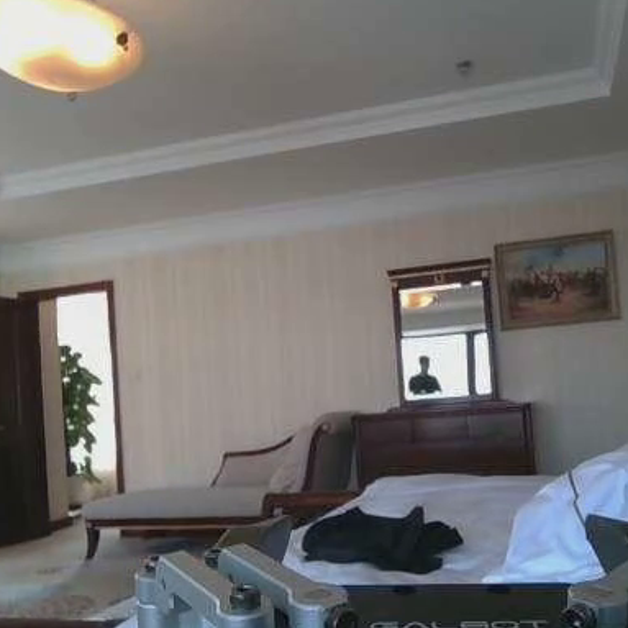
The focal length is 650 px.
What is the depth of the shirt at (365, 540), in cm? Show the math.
Physical size ≈ 34.9 cm
Edge pixels: (302, 540), (463, 540)
Apparent size = 463 - 302 = 161 px
Distance = focal length * physical size / apparent size = 650 * 34.9 / 161 = 140.9 cm
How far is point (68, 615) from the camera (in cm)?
315.4
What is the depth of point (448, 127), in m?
3.67
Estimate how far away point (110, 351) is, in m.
5.15
